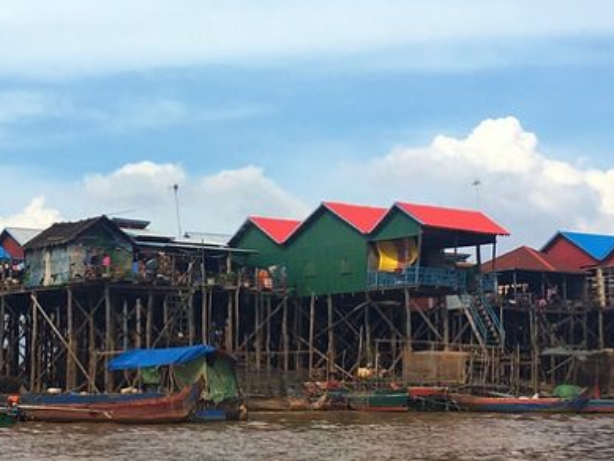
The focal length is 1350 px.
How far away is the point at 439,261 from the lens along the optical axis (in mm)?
65044

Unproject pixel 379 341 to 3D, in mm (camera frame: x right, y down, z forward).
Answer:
(3440, 5319, 65333)

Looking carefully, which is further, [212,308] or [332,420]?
[212,308]

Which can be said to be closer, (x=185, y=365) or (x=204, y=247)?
(x=185, y=365)

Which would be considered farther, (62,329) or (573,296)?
(573,296)

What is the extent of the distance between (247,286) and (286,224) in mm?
9249

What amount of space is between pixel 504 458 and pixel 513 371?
30193mm

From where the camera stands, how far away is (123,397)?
150 feet

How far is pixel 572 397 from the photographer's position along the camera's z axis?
184 ft

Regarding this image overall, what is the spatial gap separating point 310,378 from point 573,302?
704 inches

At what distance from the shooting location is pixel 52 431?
40.9m

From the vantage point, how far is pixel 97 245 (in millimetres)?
57918

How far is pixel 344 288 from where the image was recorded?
6484 centimetres

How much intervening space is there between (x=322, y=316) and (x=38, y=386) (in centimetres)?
1658

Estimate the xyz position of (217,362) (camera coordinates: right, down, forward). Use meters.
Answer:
(-3.30, 4.82, 49.37)

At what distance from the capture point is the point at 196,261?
65.8m

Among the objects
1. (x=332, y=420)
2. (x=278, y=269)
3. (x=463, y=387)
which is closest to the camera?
(x=332, y=420)

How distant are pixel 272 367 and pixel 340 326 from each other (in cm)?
531

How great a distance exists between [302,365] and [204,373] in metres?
18.9

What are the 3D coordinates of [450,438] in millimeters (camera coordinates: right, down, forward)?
(3979, 5787, 38375)

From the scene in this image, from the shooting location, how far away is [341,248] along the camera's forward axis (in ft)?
215

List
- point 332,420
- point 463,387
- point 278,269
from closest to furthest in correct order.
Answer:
point 332,420, point 463,387, point 278,269

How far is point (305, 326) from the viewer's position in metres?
68.5
